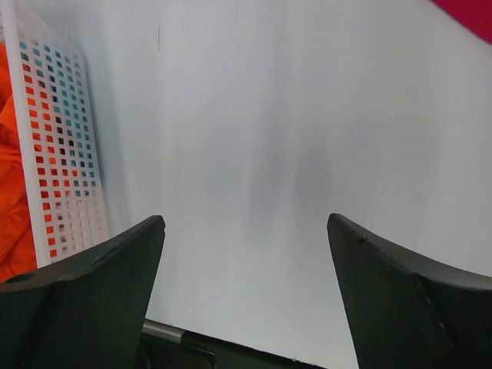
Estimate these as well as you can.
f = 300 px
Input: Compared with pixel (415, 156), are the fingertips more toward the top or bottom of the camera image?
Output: The fingertips are nearer the bottom of the camera image than pixel (415, 156).
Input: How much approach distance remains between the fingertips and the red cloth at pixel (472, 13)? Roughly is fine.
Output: 15 centimeters in the pointing direction.
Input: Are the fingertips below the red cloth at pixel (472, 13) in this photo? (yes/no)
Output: Yes.
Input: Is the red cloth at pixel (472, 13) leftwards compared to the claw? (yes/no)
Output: no
